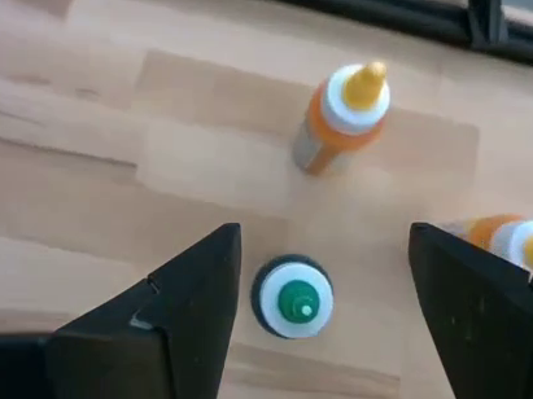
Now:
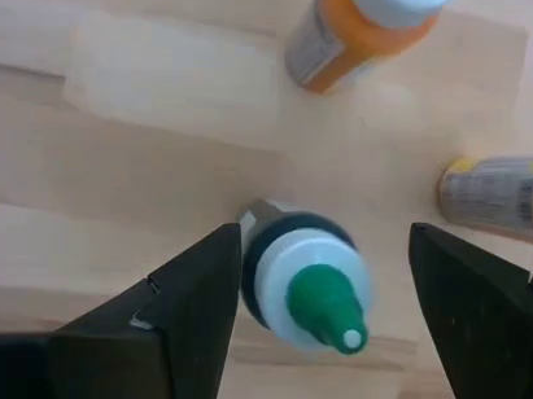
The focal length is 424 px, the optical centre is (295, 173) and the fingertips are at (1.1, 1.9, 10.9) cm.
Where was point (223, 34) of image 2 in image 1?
[249, 136]
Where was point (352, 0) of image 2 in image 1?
[322, 116]
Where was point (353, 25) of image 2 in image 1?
[324, 132]
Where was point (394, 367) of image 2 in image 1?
[382, 397]
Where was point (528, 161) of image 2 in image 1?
[464, 222]
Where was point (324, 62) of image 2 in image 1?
[313, 155]
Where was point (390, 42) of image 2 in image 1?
[350, 142]
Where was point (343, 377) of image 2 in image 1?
out of view
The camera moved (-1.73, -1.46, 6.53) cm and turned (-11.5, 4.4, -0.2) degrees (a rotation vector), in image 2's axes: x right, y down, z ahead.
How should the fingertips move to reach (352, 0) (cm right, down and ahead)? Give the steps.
Match in image 1: (322, 116)
Lens distortion: small
With the camera's turn undone = (322, 116) rotated by (11.5, -4.4, 0.2) degrees = (290, 26)
Disparity in x = 290 − 352 = -62 px
Pixels from centre = 290 − 295 = -5 px
Depth = (focal length × move right − pixels from centre × move ahead) / disparity = (424 × (-1.73) − (-5) × 6.53) / (-62) = (-733.52 − (-32.65)) / (-62) = -700.87 / (-62) = 11.3 cm
Right of the camera = (x − centre x) × depth / focal length = (352 − 295) × 11.3 / 424 = 1.5 cm
Down from the camera = (y − centre y) × depth / focal length = (0 − 173) × 11.3 / 424 = -4.6 cm
From the fingertips = (right, down, depth) − fingertips = (1.5, -4.6, 11.3) − (1.1, 1.9, 10.9) = (0.4, -6.5, 0.4) cm
Between the fingers? no
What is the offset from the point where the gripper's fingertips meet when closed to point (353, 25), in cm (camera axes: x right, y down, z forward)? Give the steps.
Match in image 1: (324, 132)
Lens distortion: small
With the camera's turn undone = (324, 132) rotated by (11.5, -4.4, 0.2) degrees = (292, 43)
Disparity in x = 292 − 353 = -61 px
Pixels from centre = 292 − 295 = -3 px
Depth = (focal length × move right − pixels from centre × move ahead) / disparity = (424 × (-1.73) − (-3) × 6.53) / (-61) = (-733.52 − (-19.59)) / (-61) = -713.93 / (-61) = 11.7 cm
Right of the camera = (x − centre x) × depth / focal length = (353 − 295) × 11.7 / 424 = 1.6 cm
Down from the camera = (y − centre y) × depth / focal length = (25 − 173) × 11.7 / 424 = -4.1 cm
From the fingertips = (right, down, depth) − fingertips = (1.6, -4.1, 11.7) − (1.1, 1.9, 10.9) = (0.5, -6.0, 0.8) cm
Between the fingers? no
